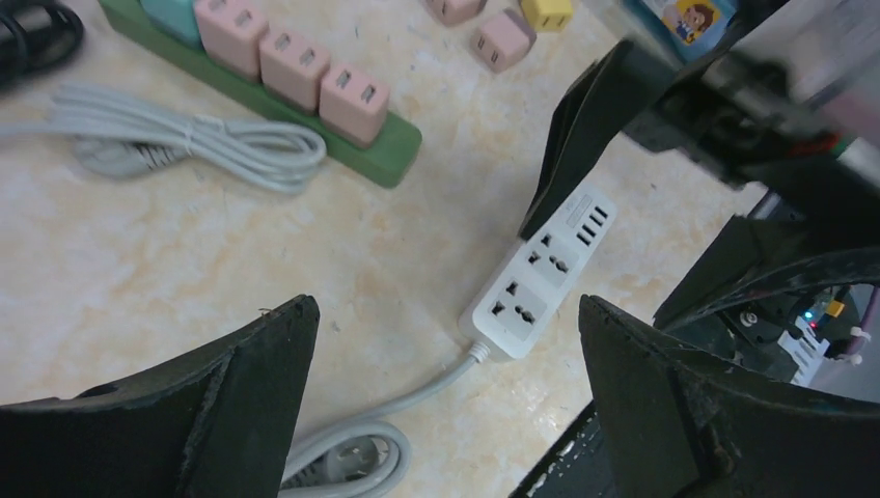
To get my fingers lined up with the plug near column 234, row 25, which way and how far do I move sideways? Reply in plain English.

The lateral move that lines the hand up with the plug near column 234, row 25 is 5.2 in to the left.

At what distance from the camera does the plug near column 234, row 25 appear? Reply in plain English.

The distance between the lens and the plug near column 234, row 25 is 10.8 in.

